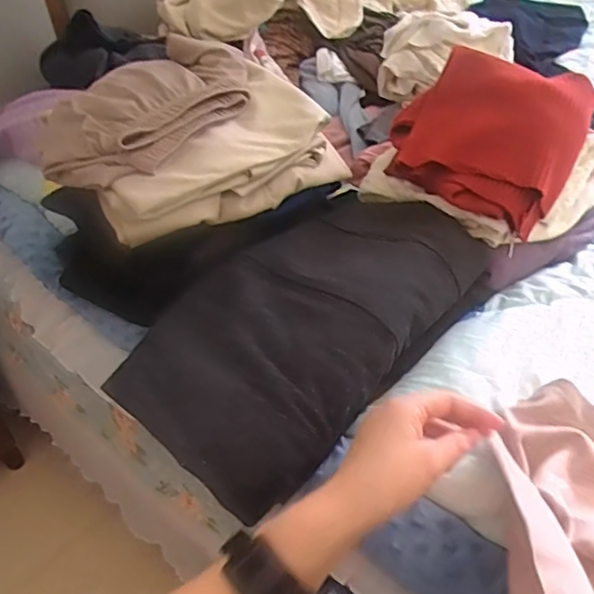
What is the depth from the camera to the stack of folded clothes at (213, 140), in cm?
64.9
